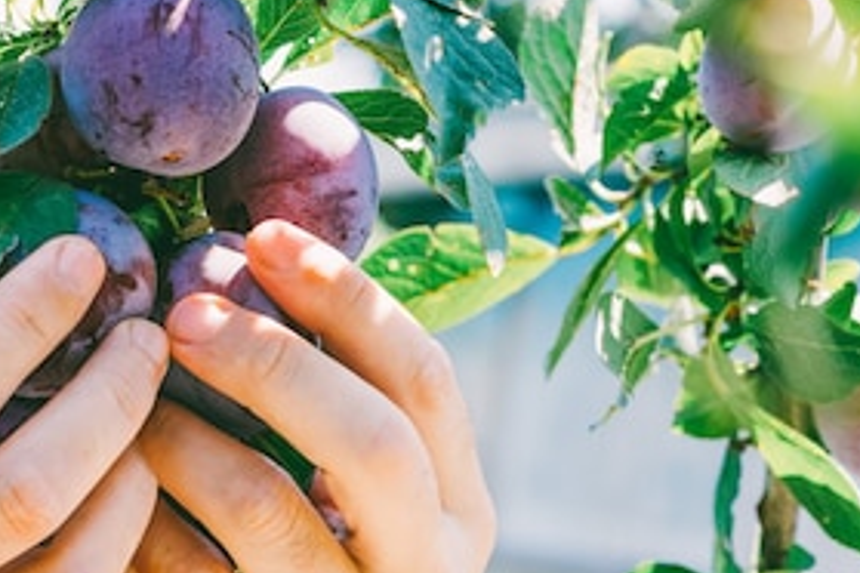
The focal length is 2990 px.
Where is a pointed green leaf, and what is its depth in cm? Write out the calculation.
Location: (454, 272)
Opposite edges: (368, 272), (550, 266)
Size in pixels = sqrt((550 - 368)^2 + (272 - 266)^2) = 182 px
Real size ≈ 5.0 cm
Distance from the camera = focal length * real size / size in pixels = 2990 * 5.0 / 182 = 82.1 cm
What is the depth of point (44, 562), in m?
0.668
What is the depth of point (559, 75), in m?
0.804
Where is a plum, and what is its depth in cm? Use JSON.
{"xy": [161, 69], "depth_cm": 63.6}
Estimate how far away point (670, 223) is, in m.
0.774
